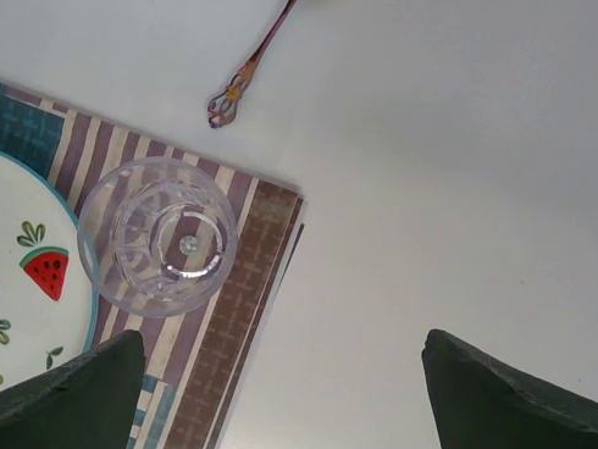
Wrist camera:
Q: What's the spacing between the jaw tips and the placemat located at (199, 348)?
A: 0.201 m
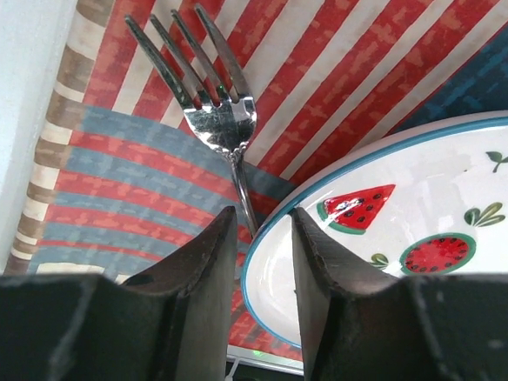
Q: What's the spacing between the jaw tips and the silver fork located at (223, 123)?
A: 0.045 m
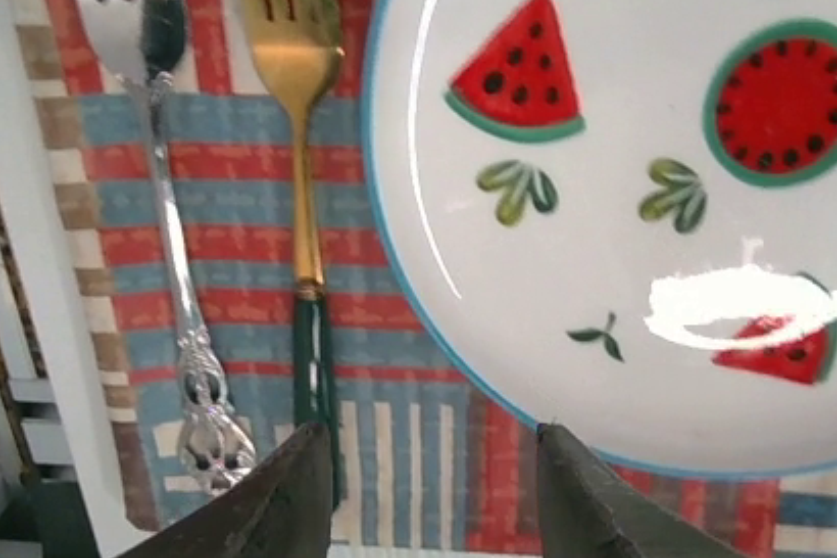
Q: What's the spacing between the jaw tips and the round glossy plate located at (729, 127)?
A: 0.119 m
